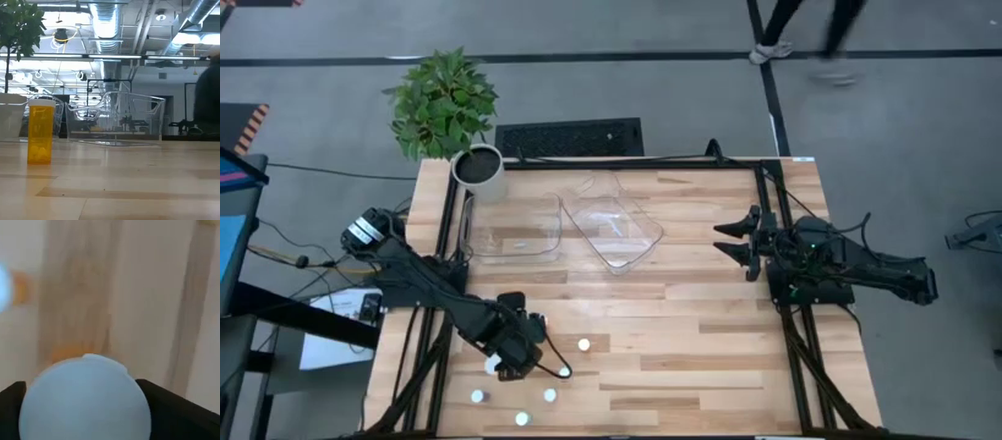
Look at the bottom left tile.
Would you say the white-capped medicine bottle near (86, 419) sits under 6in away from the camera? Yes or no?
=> yes
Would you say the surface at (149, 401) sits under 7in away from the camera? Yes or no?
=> yes
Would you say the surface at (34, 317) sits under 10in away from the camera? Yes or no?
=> yes
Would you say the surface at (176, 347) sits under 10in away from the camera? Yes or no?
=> yes
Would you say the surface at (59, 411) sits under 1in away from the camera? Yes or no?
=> no
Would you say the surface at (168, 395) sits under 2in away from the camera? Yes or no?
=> no
